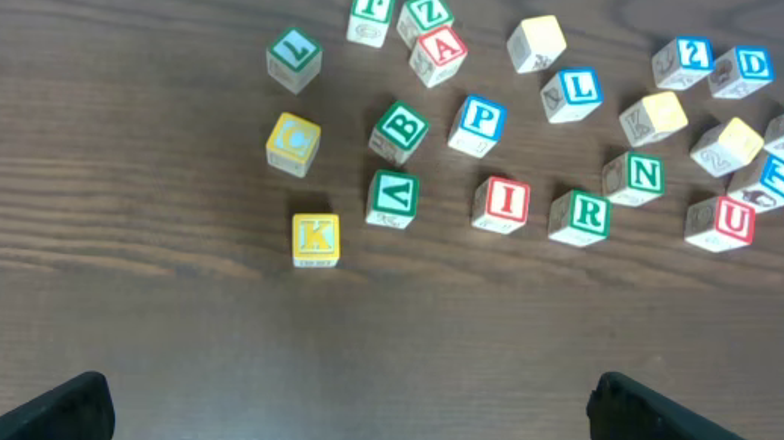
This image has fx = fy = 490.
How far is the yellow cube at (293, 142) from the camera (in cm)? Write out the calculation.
True size ≈ 3.8 cm
Edge pixels: (281, 168), (305, 120)
Size in pixels = √((305 - 281)² + (168 - 120)²) = 54 px
Distance = focal length · true size / size in pixels = 490 · 3.8 / 54 = 34.5 cm
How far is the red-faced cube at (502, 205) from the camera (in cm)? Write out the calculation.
True size ≈ 3.7 cm
Edge pixels: (474, 198), (526, 211)
Size in pixels = √((526 - 474)² + (211 - 198)²) = 54 px
Distance = focal length · true size / size in pixels = 490 · 3.7 / 54 = 33.6 cm
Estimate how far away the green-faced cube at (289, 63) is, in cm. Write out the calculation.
True size ≈ 4.0 cm
Edge pixels: (275, 78), (314, 39)
Size in pixels = √((314 - 275)² + (78 - 39)²) = 55 px
Distance = focal length · true size / size in pixels = 490 · 4.0 / 55 = 35.6 cm
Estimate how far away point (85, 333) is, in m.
0.32
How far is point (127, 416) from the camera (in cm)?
30.9
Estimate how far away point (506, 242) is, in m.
0.37
